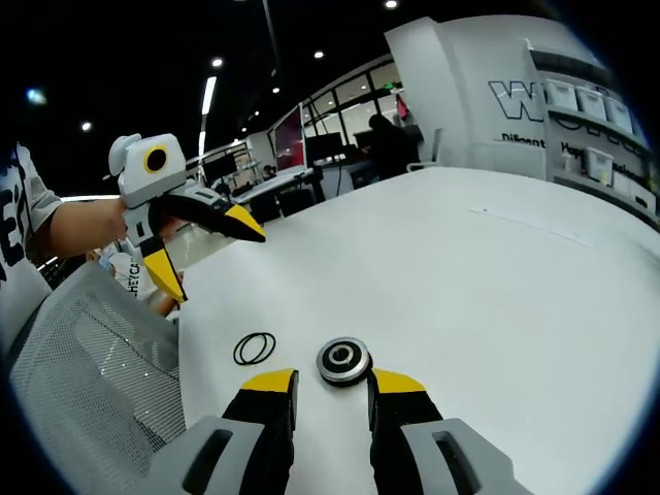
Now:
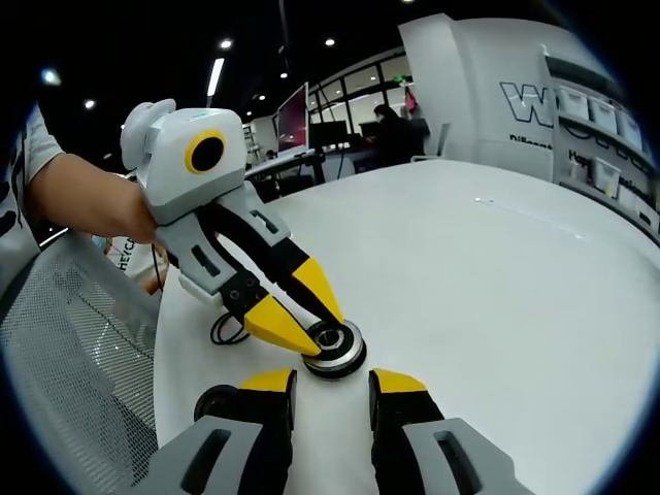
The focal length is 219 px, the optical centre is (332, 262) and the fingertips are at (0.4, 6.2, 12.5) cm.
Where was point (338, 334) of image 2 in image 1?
[348, 351]
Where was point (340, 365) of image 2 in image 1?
[348, 376]
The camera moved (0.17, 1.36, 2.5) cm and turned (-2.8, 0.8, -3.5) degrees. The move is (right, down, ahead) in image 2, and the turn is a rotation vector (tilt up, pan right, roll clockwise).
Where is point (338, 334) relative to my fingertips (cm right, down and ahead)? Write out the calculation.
In image 1: (348, 351)
Lens distortion: small
With the camera's turn undone = (348, 351) rotated by (2.8, -0.8, 3.5) degrees = (340, 339)
Parallax in y = 339 − 334 = 5 px, too small to triangulate
Estimated depth ≈ 13.4 cm
Right of the camera ≈ 0.4 cm
Down from the camera ≈ 4.6 cm
Offset = (right, down, depth) − fingertips = (0.4, 4.6, 13.4) − (0.4, 6.2, 12.5) = (0.0, -1.6, 0.9) cm
Between the fingers? maybe
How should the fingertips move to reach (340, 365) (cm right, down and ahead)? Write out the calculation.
In image 1: (348, 376)
Lens distortion: small
With the camera's turn undone = (348, 376) rotated by (2.8, -0.8, 3.5) degrees = (338, 363)
Parallax in x = 338 − 340 = -2 px, too small to triangulate
Estimated depth ≈ 11.9 cm
Right of the camera ≈ 0.5 cm
Down from the camera ≈ 6.1 cm
Offset = (right, down, depth) − fingertips = (0.5, 6.1, 11.9) − (0.4, 6.2, 12.5) = (0.1, -0.1, -0.6) cm
Between the fingers? yes
